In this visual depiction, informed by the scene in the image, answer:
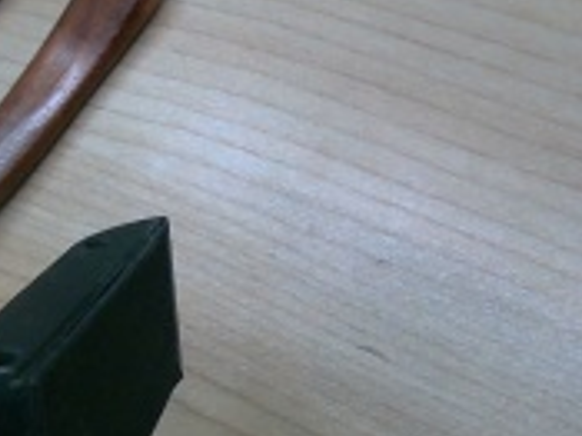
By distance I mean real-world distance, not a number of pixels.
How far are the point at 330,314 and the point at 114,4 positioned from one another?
3.03 inches

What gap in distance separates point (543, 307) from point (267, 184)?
0.053 m

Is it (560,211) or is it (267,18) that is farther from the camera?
(267,18)

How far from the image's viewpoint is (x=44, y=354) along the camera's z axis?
2.65 inches

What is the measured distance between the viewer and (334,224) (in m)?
0.127

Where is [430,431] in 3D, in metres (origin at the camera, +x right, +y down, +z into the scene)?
(0.022, 0.033, 0.111)

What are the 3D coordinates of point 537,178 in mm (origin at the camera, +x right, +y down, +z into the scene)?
(42, -7, 120)

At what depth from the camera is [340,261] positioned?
12.4 cm

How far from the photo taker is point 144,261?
86 mm

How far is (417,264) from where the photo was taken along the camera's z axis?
12.0 cm

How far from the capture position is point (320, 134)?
0.439ft

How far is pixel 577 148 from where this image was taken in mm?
120

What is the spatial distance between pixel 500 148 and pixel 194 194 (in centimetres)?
5.6

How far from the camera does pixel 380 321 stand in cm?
11.9

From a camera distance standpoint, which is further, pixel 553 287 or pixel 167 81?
pixel 167 81

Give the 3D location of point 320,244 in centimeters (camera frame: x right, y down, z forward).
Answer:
(0.6, 0.5, 12.6)

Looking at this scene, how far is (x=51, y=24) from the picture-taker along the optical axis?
16.0cm

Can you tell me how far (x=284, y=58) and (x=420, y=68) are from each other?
2.7 cm

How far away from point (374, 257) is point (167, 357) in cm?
4.2
